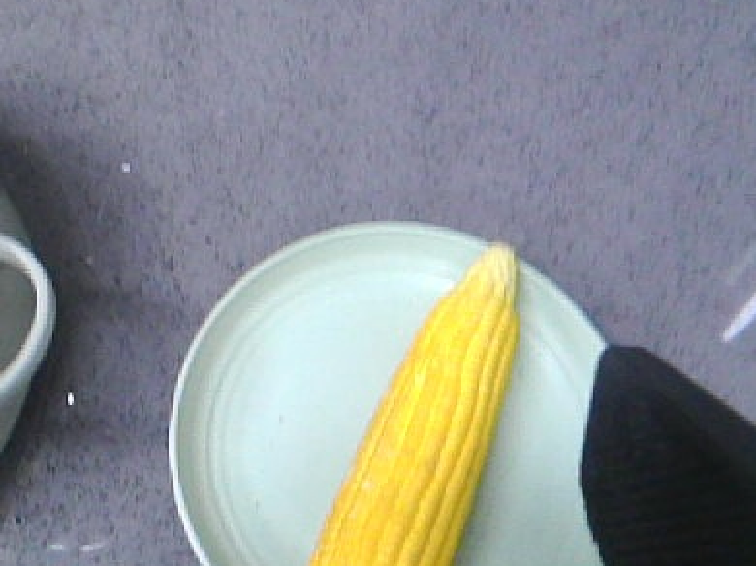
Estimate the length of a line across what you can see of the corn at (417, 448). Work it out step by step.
True span ≈ 4.7 cm
Edge pixels: (368, 432), (482, 470)
Span in pixels = sqrt((482 - 368)^2 + (470 - 432)^2) = 120 px
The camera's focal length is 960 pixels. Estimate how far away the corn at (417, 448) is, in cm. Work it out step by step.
Distance from the camera = focal length * true span / span in pixels = 960 * 4.7 / 120 = 37.6 cm
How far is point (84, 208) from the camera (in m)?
0.495
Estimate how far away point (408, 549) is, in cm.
36.1
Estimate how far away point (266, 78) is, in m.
0.540
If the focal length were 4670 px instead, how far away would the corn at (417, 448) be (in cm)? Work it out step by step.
Distance from the camera = focal length * true span / span in pixels = 4670 * 4.7 / 120 = 182.9 cm
